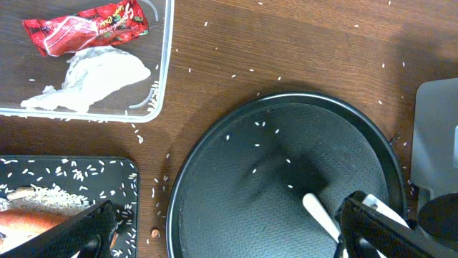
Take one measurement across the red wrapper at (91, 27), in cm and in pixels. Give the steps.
Real span ≈ 12.9 cm
Edges: (31, 40), (144, 17)
Span in the image = √((144 − 31)² + (40 − 17)²) = 115 px
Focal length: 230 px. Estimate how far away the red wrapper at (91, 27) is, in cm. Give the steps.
Depth = focal length × real span ÷ span in the image = 230 × 12.9 ÷ 115 = 25.8 cm
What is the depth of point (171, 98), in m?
0.311
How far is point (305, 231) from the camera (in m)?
0.346
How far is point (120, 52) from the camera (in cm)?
28.6
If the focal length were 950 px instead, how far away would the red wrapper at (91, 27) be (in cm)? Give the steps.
Depth = focal length × real span ÷ span in the image = 950 × 12.9 ÷ 115 = 106.6 cm
